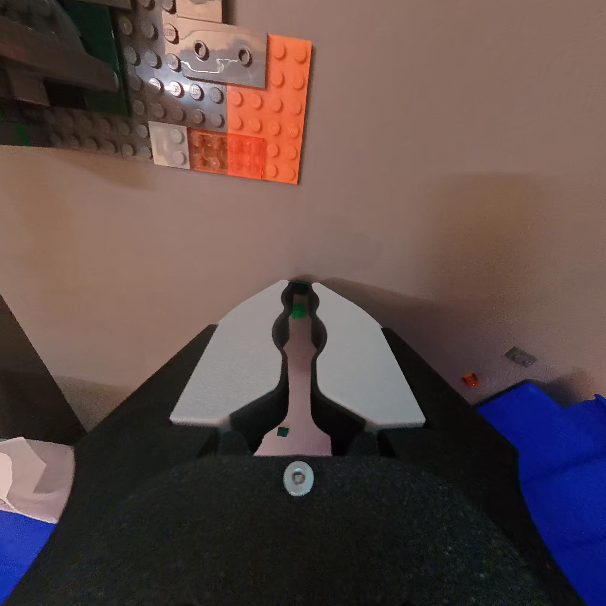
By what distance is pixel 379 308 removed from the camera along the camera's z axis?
15.0 centimetres

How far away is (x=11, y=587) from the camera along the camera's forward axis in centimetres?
21.1

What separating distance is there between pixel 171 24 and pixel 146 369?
0.623 ft

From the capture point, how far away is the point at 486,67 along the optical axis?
3.79 inches

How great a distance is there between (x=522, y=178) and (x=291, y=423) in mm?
208

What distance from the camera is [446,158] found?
11.2 cm

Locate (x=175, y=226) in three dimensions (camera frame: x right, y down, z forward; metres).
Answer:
(-0.067, -0.040, 0.134)

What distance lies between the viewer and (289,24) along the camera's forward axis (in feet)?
0.31

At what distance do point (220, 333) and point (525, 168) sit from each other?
0.15 metres

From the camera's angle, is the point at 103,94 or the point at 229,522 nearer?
the point at 229,522

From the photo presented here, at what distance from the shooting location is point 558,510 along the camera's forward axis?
4.54 inches

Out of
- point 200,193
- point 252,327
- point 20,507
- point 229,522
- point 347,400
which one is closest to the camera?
point 229,522

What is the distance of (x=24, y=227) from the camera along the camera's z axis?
13.9 cm

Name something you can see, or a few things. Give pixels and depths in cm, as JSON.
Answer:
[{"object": "grey plate", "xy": [520, 356], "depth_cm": 15.6}, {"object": "orange stud", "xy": [471, 380], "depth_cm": 16.8}]

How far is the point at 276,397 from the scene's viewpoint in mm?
69

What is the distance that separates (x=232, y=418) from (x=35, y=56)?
112 mm

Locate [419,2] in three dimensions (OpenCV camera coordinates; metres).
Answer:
(0.041, -0.106, 0.089)

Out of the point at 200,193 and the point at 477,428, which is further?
the point at 200,193
